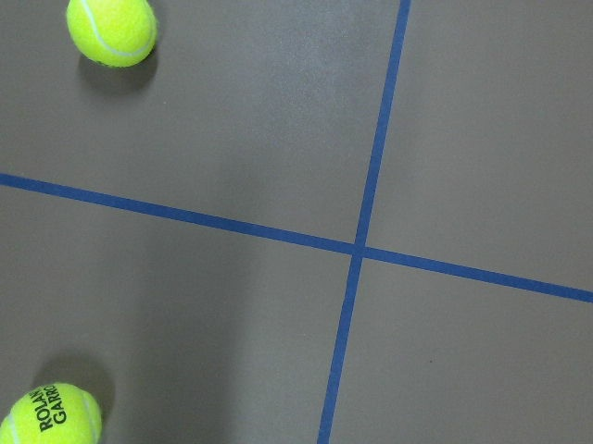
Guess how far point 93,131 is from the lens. 379 millimeters.
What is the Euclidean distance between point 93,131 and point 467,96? 340 millimeters.
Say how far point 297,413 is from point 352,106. 275 millimeters.
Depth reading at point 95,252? 370 millimeters.
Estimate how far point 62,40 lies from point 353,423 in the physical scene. 426 millimeters.
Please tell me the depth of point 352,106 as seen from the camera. 391 millimeters.
